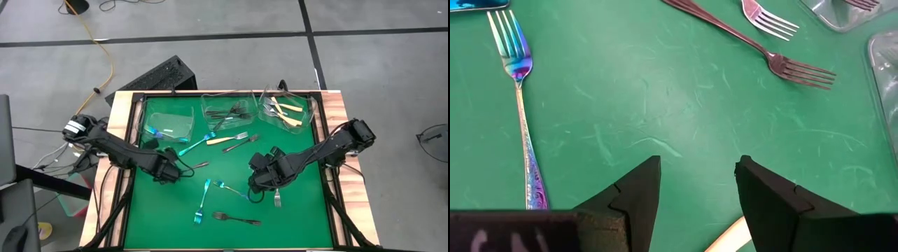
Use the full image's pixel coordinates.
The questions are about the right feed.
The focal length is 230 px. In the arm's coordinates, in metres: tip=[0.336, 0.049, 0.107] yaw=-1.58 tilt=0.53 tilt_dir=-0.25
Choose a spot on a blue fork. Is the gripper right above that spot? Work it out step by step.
Blue fork: at (517, 105)
Where the gripper would land: (671, 164)
Offset right in the picture ~ -0.138 m
Offset up in the picture ~ 0.052 m
Picture right, in the arm's axes = (cos(yaw), sin(yaw)) = (cos(-1.58), sin(-1.58)) = (-0.009, -1.000)
Picture up, in the arm's axes = (-sin(yaw), cos(yaw)) = (1.000, -0.009)
Move = offset right * picture right + offset up * picture up = -0.138 * (-0.009, -1.000) + 0.052 * (1.000, -0.009) = (0.053, 0.138) m
Goal = tip + move = (0.336, 0.049) + (0.053, 0.138) = (0.389, 0.187) m
Distance to move = sqrt(0.053**2 + 0.138**2) = 0.148 m
Lined up (within 0.02 m)? 0.148 >= 0.02, so no
